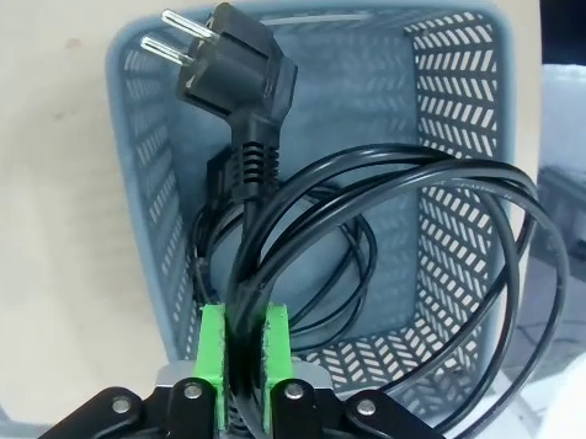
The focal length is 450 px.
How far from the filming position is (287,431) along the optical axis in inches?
3.36

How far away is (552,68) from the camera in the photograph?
1248 mm

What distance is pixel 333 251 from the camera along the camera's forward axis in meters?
0.389

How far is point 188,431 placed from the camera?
0.275ft

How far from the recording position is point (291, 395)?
0.319 feet

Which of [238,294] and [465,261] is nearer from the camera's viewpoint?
[238,294]

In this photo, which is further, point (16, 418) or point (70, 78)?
point (16, 418)

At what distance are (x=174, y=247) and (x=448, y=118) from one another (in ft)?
0.707

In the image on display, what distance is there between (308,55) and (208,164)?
11.3 centimetres

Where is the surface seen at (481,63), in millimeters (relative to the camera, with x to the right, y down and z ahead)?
(118, -98, 253)

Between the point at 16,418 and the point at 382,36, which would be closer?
the point at 382,36

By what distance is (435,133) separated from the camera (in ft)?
1.089

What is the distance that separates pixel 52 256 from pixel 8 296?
0.070 m

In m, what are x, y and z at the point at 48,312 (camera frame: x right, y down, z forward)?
(-0.228, 0.087, 0.371)

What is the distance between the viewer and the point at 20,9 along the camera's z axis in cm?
28.1

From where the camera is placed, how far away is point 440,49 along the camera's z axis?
0.299 meters

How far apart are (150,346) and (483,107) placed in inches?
13.62
